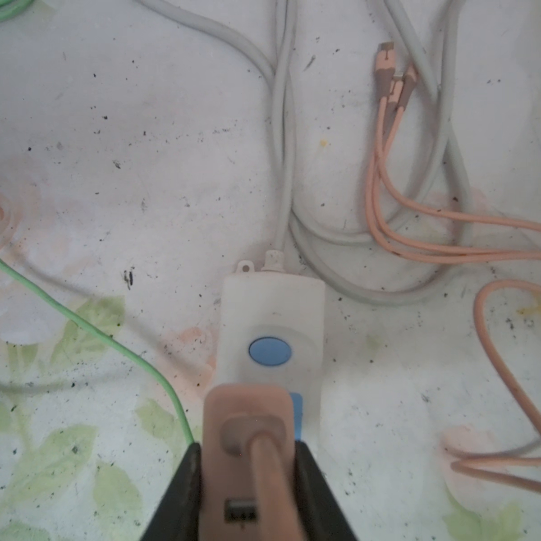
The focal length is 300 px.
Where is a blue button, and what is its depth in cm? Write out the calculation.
Location: (270, 350)
Edge pixels: (248, 351), (291, 351)
Size in the image = 291 - 248 = 43 px
Actual size ~ 2.0 cm
Depth = focal length * actual size / size in the image = 300 * 2.0 / 43 = 14.0 cm
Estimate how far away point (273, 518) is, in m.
0.071
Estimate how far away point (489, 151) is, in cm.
17.8
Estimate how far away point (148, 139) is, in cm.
18.8
